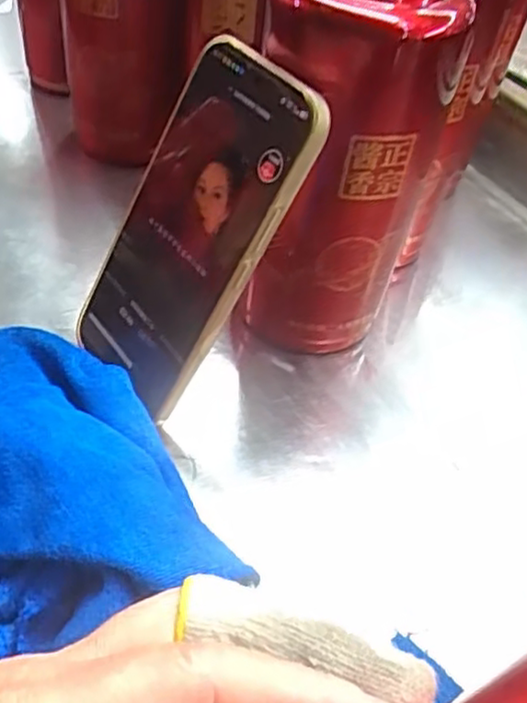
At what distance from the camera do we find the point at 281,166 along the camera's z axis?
0.265 meters

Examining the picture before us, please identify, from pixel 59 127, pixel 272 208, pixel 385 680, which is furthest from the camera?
pixel 59 127

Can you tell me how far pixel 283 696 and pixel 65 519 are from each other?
11.9cm

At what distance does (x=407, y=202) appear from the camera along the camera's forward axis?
0.330 meters

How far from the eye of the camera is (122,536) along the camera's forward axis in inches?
9.26

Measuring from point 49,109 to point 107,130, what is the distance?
118 mm

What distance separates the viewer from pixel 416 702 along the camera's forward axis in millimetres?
159

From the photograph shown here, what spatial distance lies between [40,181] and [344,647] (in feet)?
1.307

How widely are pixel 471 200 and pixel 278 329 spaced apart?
20.2cm

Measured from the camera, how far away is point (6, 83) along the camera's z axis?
0.989m

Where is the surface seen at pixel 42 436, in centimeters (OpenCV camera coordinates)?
(-8.0, 3.1, 25.7)

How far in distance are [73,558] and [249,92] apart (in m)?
0.182

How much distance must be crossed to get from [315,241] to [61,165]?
24.3 centimetres

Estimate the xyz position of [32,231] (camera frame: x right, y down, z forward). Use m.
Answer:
(-0.138, -0.072, 0.422)

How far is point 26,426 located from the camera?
264 millimetres

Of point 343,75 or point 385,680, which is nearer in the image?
point 385,680

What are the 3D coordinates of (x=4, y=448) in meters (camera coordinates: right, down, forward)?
(-0.093, 0.035, 0.254)

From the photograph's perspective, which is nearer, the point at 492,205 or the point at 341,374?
the point at 341,374

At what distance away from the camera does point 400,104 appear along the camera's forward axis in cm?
28.7

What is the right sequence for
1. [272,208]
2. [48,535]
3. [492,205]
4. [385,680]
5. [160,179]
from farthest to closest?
[492,205], [160,179], [272,208], [48,535], [385,680]

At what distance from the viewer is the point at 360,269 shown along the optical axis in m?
0.323

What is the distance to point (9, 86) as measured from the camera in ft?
3.259

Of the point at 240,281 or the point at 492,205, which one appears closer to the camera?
the point at 240,281
